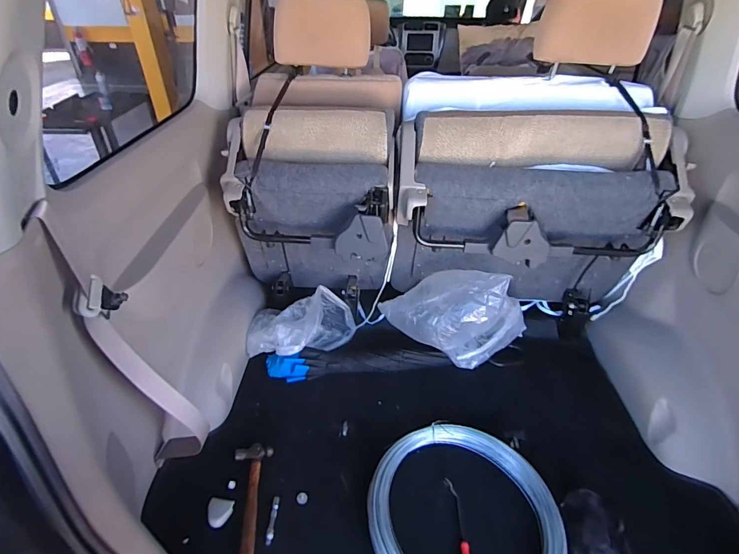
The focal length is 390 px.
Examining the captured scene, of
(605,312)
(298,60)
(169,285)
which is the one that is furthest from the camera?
(605,312)

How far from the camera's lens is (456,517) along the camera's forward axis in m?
0.931

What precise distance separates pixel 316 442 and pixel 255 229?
63.8 cm

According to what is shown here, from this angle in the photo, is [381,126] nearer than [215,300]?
Yes

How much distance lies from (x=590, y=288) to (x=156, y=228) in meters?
1.347

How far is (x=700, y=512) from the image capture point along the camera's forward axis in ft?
2.967

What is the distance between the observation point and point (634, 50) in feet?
3.555

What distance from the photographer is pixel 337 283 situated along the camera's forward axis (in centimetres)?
139.7

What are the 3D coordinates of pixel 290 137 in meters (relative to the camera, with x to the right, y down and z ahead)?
(-0.229, -0.399, 1.085)

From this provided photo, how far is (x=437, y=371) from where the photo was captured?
123.5cm

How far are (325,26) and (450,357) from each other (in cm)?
105.7

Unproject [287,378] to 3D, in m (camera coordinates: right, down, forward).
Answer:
(-0.251, 0.304, 1.172)

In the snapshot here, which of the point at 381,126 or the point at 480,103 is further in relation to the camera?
the point at 480,103

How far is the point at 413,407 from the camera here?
118.1 centimetres

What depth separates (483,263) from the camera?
1249 millimetres

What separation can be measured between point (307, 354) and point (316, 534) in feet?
1.543

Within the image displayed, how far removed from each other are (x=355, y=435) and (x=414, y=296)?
17.45 inches

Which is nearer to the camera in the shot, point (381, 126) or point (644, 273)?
point (381, 126)

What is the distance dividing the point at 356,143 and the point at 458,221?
359 millimetres

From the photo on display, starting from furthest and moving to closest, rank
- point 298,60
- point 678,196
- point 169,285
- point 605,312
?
point 605,312, point 298,60, point 678,196, point 169,285

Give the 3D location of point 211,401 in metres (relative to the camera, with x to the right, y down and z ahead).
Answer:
(-0.437, 0.340, 1.048)

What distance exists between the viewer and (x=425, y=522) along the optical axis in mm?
914

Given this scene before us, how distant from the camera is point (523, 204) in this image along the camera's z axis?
104.2cm
